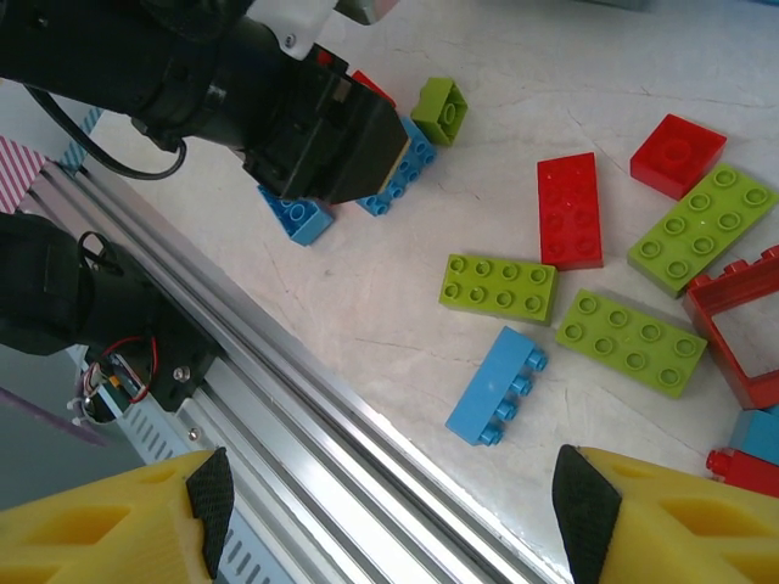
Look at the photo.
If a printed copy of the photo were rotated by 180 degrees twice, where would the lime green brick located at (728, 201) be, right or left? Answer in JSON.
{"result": "right"}

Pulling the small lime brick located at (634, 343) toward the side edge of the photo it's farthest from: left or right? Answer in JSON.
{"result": "left"}

